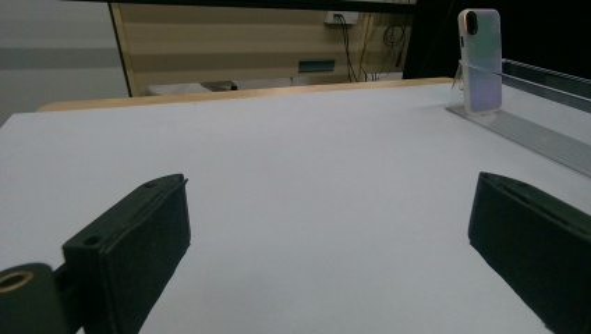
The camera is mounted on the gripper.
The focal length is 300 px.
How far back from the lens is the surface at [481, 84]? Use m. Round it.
about 0.41 m
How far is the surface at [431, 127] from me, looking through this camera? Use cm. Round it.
about 40 cm
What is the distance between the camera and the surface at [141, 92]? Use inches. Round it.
about 53 in
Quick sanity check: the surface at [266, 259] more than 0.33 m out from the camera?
no
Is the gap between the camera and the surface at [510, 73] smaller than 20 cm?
no
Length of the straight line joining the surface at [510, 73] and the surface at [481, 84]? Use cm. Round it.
about 8 cm
